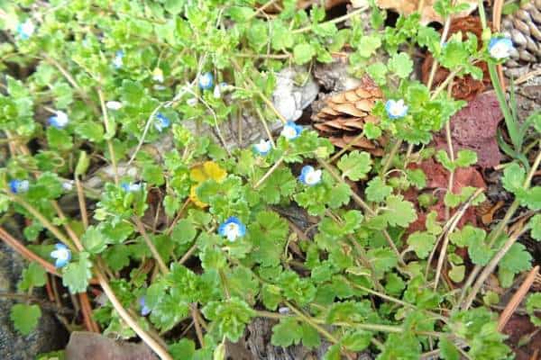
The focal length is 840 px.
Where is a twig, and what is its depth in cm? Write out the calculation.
Pixel: (108, 137)
Endpoints: (100, 89), (117, 184)
Apparent size = sqrt((117 - 100)^2 + (184 - 89)^2) = 97 px
Real size ≈ 4.1 cm
Distance from the camera = focal length * real size / apparent size = 840 * 4.1 / 97 = 35.5 cm
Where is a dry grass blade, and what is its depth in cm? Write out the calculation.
Pixel: (517, 298)
Endpoints: (498, 330), (538, 266)
Apparent size = sqrt((538 - 498)^2 + (330 - 266)^2) = 75 px
Real size ≈ 2.9 cm
Distance from the camera = focal length * real size / apparent size = 840 * 2.9 / 75 = 32.5 cm
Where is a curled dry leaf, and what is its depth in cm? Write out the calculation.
Pixel: (465, 81)
Endpoints: (455, 98), (467, 16)
Apparent size = sqrt((467 - 455)^2 + (98 - 16)^2) = 83 px
Real size ≈ 3.6 cm
Distance from the camera = focal length * real size / apparent size = 840 * 3.6 / 83 = 36.4 cm
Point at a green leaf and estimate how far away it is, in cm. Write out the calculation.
Pixel: (229, 317)
Endpoints: (203, 308), (248, 322)
Apparent size = sqrt((248 - 203)^2 + (322 - 308)^2) = 47 px
Real size ≈ 1.6 cm
Distance from the camera = focal length * real size / apparent size = 840 * 1.6 / 47 = 28.6 cm
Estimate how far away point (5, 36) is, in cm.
39.8
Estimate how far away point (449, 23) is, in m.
0.366
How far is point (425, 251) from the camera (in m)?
0.331
